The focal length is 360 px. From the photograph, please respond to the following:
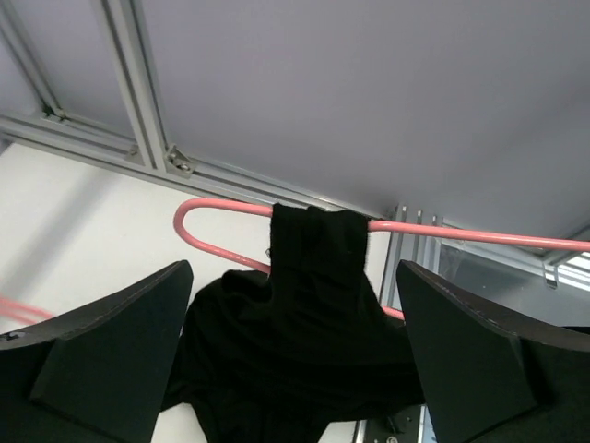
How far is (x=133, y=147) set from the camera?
61.3 centimetres

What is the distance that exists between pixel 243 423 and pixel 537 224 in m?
0.582

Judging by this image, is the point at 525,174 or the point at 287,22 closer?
the point at 287,22

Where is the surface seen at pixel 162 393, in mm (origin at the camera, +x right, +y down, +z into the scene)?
(-44, 55, 118)

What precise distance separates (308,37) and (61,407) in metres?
0.486

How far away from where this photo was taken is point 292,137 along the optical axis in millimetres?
616

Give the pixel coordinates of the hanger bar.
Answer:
[479, 235]

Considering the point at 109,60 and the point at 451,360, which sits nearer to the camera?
the point at 451,360

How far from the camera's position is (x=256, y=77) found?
0.535 metres

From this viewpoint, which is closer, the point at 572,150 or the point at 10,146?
the point at 572,150

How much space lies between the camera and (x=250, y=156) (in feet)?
2.253

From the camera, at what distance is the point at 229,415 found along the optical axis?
1.526 ft

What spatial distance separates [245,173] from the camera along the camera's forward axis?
27.43 inches

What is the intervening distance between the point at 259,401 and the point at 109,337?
437 mm

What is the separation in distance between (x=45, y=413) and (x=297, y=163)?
0.624 meters

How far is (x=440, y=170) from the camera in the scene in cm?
59.0

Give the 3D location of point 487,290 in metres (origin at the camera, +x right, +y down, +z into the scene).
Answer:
(0.327, 0.108, 0.618)

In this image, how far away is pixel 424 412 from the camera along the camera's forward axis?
50.5 centimetres
